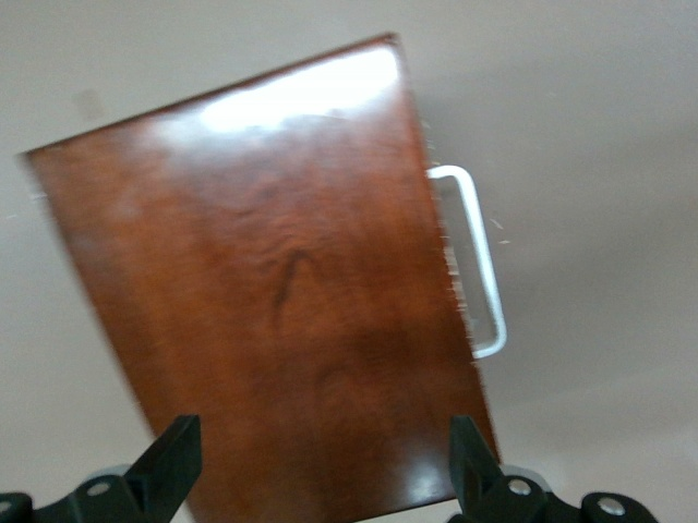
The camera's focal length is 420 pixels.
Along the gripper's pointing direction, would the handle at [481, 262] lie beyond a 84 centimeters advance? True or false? false
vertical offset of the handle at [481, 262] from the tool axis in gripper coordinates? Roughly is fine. Go 4 centimeters up.
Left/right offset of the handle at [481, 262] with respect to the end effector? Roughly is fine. Estimate: 16 centimeters to the right.
